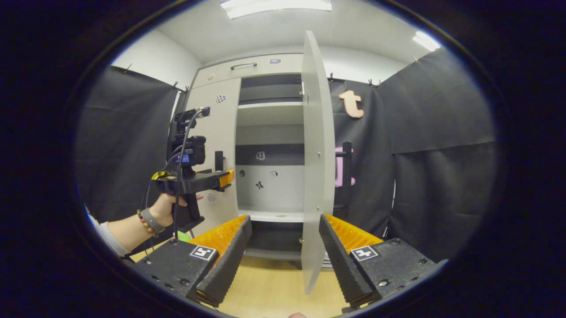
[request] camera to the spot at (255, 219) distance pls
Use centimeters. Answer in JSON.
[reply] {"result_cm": 47.8}
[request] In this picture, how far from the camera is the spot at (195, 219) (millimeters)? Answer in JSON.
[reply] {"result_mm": 268}
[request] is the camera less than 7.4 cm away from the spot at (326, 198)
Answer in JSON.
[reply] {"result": false}
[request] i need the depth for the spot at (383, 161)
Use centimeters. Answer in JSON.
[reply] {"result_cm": 89.3}
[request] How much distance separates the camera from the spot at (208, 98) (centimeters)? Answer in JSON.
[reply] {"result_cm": 45.4}
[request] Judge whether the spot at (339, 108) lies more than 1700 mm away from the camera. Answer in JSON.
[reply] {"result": false}
